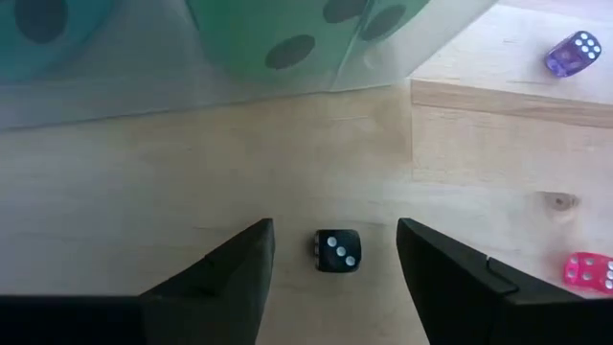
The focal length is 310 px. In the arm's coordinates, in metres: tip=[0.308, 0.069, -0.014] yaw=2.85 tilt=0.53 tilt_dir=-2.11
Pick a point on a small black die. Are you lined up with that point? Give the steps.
Small black die: pixel (337, 251)
Spot straight below the gripper: (337, 229)
Gap right in the image ~ -0.002 m
Gap up in the image ~ -0.008 m
Image right, in the arm's axes = (cos(yaw), sin(yaw)) = (cos(2.85), sin(2.85)) = (-0.958, 0.287)
Image up, in the arm's axes = (-sin(yaw), cos(yaw)) = (-0.287, -0.958)
Move = gap right * image right + gap up * image up = -0.002 * (-0.958, 0.287) + (-0.008) * (-0.287, -0.958) = (0.004, 0.007) m
Target = tip + move = (0.308, 0.069) + (0.004, 0.007) = (0.312, 0.076) m
Distance to move = sqrt(0.004**2 + 0.007**2) = 0.008 m
Lined up (within 0.02 m)? 0.008 < 0.02, so yes
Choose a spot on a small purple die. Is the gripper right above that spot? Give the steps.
Small purple die: pixel (574, 52)
Spot straight below the gripper: (337, 229)
Gap right in the image ~ 0.104 m
Gap up in the image ~ 0.075 m
Image right, in the arm's axes = (cos(yaw), sin(yaw)) = (cos(2.85), sin(2.85)) = (-0.958, 0.287)
Image up, in the arm's axes = (-sin(yaw), cos(yaw)) = (-0.287, -0.958)
Move = gap right * image right + gap up * image up = 0.104 * (-0.958, 0.287) + 0.075 * (-0.287, -0.958) = (-0.121, -0.042) m
Target = tip + move = (0.308, 0.069) + (-0.121, -0.042) = (0.187, 0.027) m
Distance to move = sqrt((-0.121)**2 + (-0.042)**2) = 0.128 m
Lined up (within 0.02 m)? 0.128 >= 0.02, so no
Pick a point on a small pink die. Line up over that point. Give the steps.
Small pink die: pixel (589, 271)
Spot straight below the gripper: (337, 229)
Gap right in the image ~ 0.098 m
Gap up in the image ~ -0.016 m
Image right, in the arm's axes = (cos(yaw), sin(yaw)) = (cos(2.85), sin(2.85)) = (-0.958, 0.287)
Image up, in the arm's axes = (-sin(yaw), cos(yaw)) = (-0.287, -0.958)
Move = gap right * image right + gap up * image up = 0.098 * (-0.958, 0.287) + (-0.016) * (-0.287, -0.958) = (-0.089, 0.043) m
Target = tip + move = (0.308, 0.069) + (-0.089, 0.043) = (0.219, 0.112) m
Distance to move = sqrt((-0.089)**2 + 0.043**2) = 0.099 m
Already lined up (within 0.02 m)? 0.099 >= 0.02, so no
